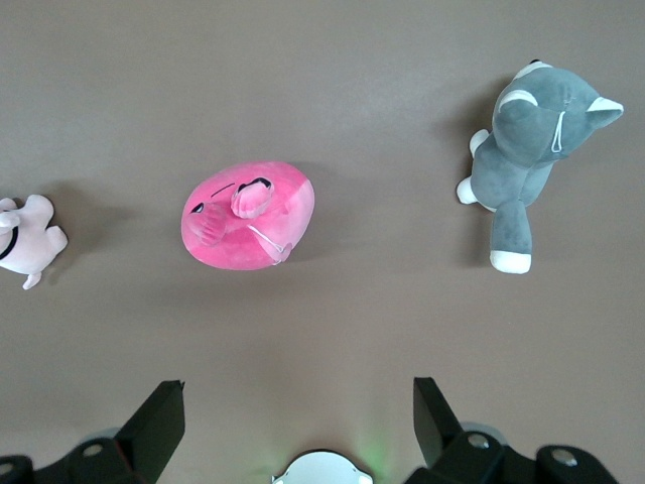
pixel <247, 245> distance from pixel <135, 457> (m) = 0.389
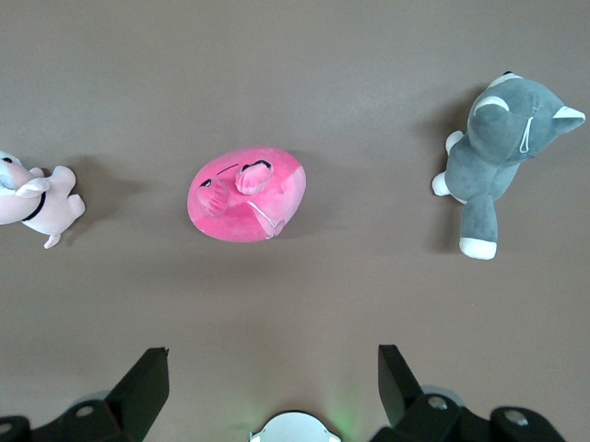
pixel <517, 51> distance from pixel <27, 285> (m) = 0.988
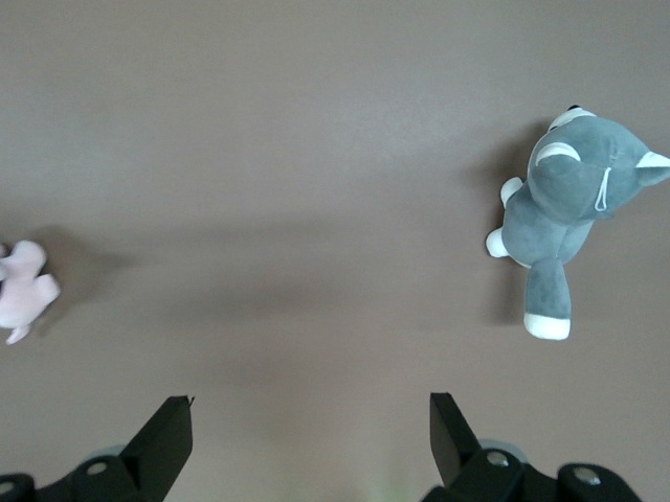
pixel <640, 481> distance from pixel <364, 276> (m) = 0.567
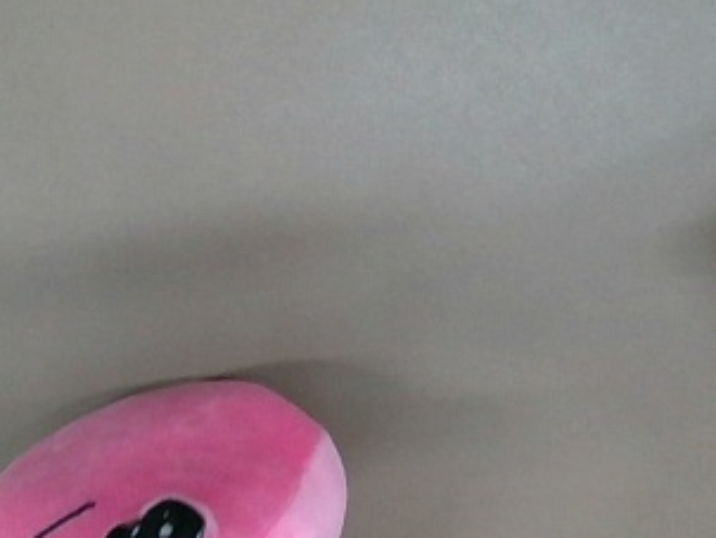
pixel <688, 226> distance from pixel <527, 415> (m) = 0.130
